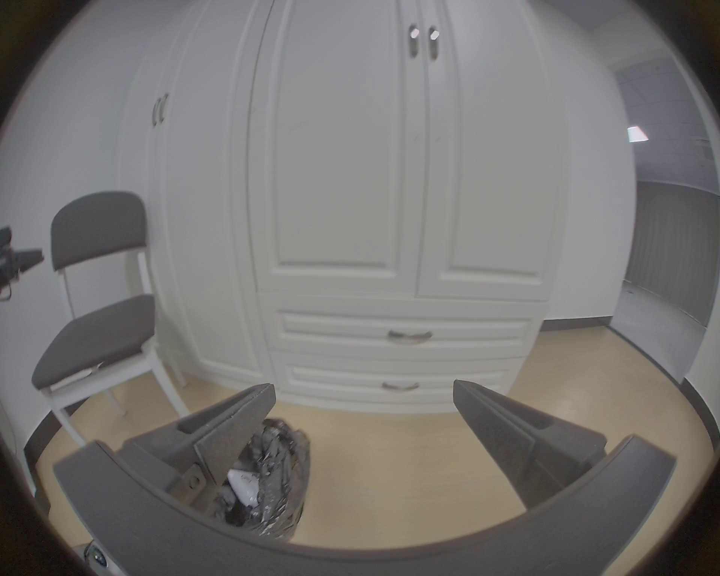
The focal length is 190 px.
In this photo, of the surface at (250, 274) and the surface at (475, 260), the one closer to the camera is the surface at (475, 260).
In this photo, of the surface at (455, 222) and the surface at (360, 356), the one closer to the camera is the surface at (455, 222).
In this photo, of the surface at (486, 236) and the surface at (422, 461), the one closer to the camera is the surface at (486, 236).
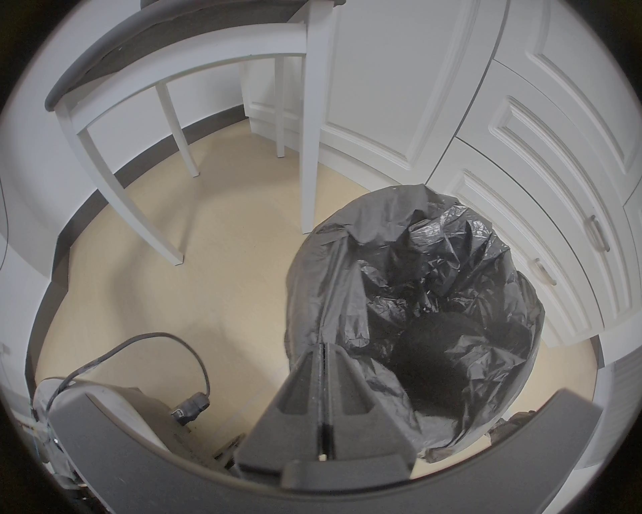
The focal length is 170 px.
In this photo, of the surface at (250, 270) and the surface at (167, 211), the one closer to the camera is the surface at (250, 270).
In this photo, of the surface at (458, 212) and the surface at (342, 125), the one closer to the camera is the surface at (458, 212).
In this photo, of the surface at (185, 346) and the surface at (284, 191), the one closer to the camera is the surface at (185, 346).
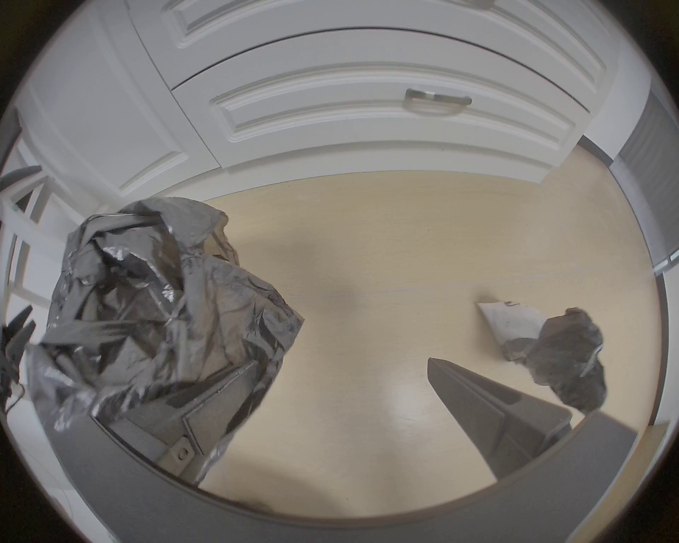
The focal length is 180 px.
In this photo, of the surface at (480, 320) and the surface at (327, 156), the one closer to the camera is the surface at (480, 320).
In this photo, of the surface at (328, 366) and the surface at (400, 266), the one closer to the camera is the surface at (328, 366).
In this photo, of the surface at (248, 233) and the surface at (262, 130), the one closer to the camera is the surface at (262, 130).
